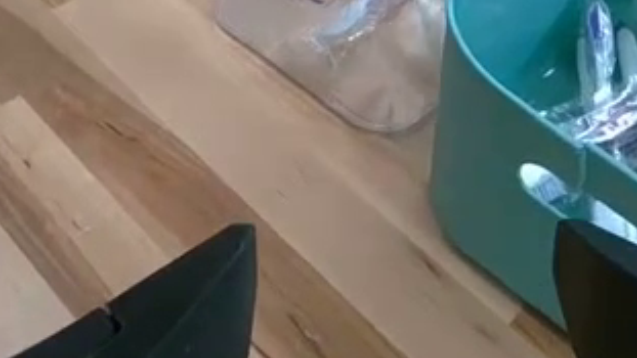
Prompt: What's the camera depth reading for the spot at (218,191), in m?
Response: The camera is 0.32 m from the spot at (218,191).

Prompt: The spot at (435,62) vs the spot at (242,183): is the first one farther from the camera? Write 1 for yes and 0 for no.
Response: 1

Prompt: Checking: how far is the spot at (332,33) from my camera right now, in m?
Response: Estimated at 0.37 m.

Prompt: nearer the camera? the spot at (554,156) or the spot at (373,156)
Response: That's the spot at (554,156).

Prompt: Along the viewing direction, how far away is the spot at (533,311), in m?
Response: About 0.29 m.

